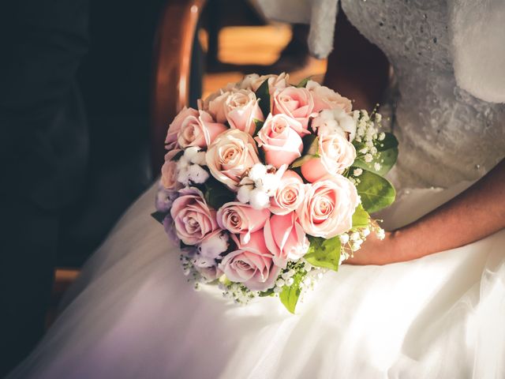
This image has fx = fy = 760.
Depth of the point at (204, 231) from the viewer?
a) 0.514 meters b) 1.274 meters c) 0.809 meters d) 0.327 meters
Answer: c
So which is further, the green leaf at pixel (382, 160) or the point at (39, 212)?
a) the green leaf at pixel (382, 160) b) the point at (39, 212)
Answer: b
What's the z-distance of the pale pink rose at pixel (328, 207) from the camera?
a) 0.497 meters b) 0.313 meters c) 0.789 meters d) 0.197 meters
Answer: c
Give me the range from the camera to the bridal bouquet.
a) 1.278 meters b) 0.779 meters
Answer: b
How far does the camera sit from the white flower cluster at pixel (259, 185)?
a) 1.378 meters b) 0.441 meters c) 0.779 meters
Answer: c
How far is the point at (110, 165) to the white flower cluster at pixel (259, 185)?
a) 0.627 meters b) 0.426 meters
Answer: a
